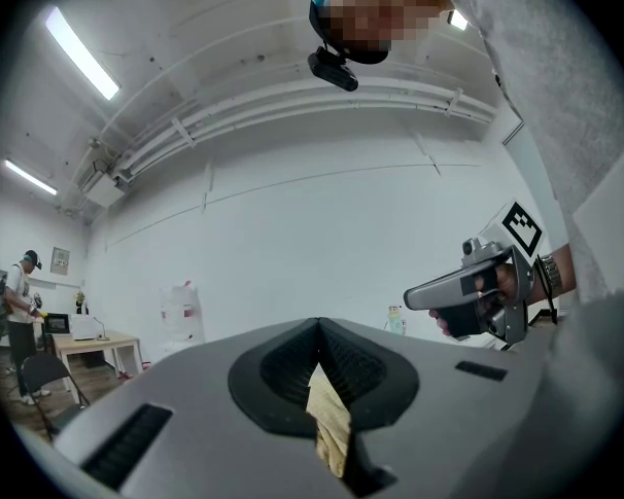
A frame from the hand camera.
How far off is point <386, 236> from whoever took this picture? [cm]
117.6 cm
how about point <314, 176>, is it farther than 320 cm from the camera
Reply YES or NO.
NO
So how far away from us is point <407, 239> in this picture? [cm]
115.5 cm
does point <306, 259> exceed 55 cm in distance from the camera
Reply YES or NO.
YES
